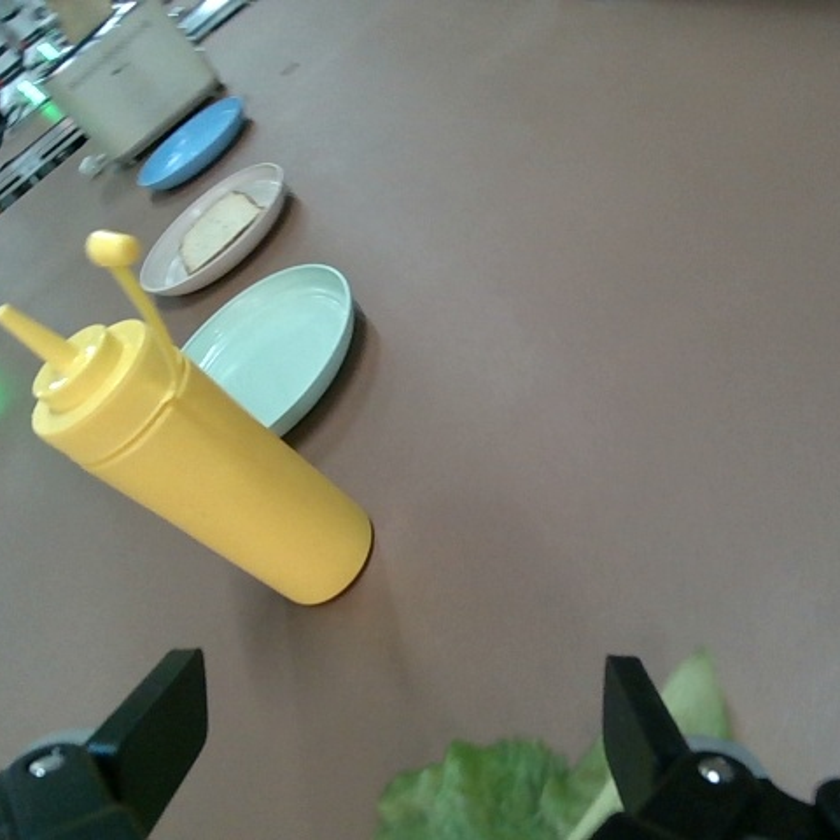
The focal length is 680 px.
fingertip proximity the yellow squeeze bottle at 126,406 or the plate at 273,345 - the yellow squeeze bottle
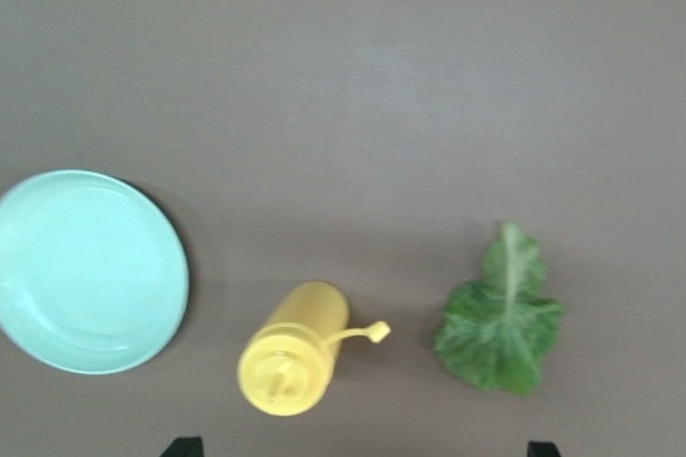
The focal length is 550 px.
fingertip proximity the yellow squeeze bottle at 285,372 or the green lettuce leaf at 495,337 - the yellow squeeze bottle
